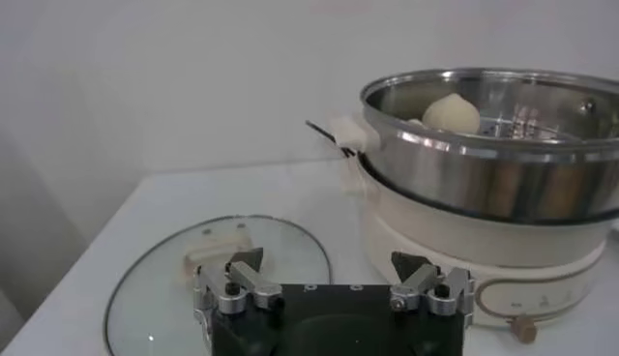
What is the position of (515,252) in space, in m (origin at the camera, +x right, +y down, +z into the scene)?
(0.180, 0.064, 0.279)

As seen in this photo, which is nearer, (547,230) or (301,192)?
(547,230)

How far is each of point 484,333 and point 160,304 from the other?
0.368 metres

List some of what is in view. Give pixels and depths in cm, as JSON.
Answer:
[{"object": "steamer", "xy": [484, 164], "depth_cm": 25.0}, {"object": "lid", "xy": [146, 281], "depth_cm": 41.7}]

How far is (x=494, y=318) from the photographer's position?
0.313 m

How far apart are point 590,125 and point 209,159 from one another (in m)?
0.631

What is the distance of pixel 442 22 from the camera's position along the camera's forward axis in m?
0.584

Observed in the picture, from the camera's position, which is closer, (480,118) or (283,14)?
(480,118)

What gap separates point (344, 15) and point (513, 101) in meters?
0.315

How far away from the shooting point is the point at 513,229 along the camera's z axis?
0.263 m

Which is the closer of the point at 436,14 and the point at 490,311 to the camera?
the point at 490,311

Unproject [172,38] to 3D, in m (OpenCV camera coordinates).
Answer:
(-0.249, -0.254, 0.566)

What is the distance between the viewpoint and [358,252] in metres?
0.450

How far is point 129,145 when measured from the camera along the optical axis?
2.145ft

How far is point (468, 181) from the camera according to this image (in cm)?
26.2

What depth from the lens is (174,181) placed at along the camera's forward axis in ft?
2.160

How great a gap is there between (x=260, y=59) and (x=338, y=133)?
33.4cm

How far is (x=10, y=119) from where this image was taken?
1.989 feet
